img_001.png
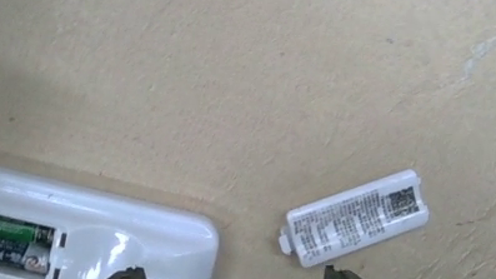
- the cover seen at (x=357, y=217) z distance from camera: 21.6 cm
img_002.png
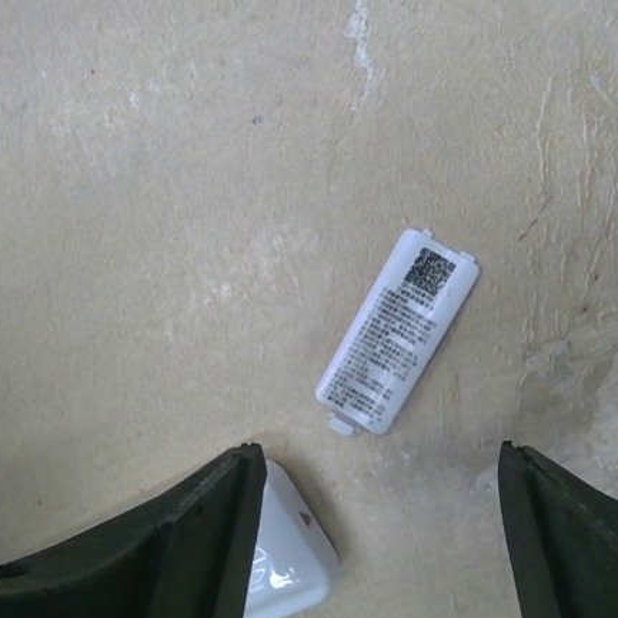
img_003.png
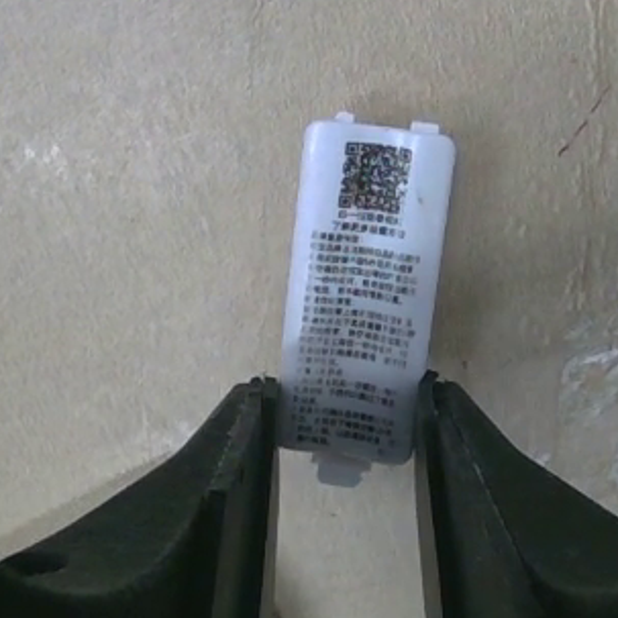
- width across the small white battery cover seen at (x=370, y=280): 2.4 cm
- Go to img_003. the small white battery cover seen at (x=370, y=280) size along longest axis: 5.4 cm
